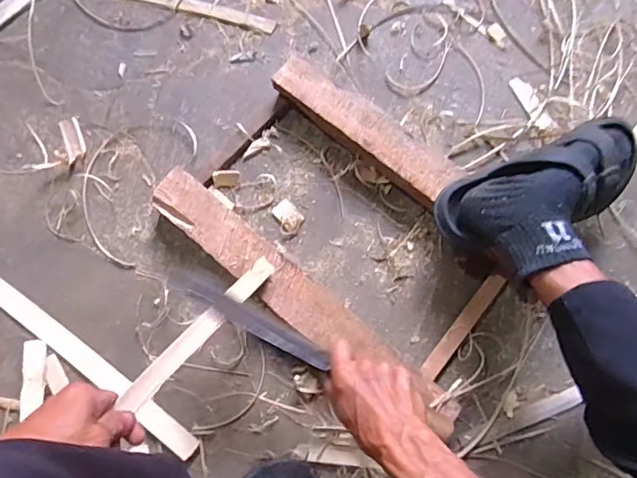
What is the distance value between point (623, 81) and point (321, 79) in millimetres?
416

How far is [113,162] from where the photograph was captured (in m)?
0.666

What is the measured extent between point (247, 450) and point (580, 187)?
455mm

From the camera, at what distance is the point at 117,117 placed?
26.97 inches

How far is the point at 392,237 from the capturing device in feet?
2.013

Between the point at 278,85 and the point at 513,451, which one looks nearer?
the point at 513,451

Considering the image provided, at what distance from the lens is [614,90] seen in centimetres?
65.0

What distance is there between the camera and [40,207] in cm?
65.5

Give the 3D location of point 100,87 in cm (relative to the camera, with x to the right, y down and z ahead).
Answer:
(-30.4, -21.1, 70.0)

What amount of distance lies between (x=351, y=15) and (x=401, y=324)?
44.6 cm

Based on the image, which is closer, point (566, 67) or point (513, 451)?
point (513, 451)

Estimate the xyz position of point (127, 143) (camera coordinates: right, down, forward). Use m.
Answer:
(-0.256, -0.128, 0.674)

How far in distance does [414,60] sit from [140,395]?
543mm

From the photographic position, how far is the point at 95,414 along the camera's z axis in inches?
13.49

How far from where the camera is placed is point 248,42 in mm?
708

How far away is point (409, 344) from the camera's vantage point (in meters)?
0.587

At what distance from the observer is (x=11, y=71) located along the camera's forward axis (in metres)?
0.717

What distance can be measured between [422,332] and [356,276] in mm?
104

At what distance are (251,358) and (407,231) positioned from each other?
0.244 m

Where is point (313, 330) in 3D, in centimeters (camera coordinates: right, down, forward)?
(-0.6, 10.1, 54.6)
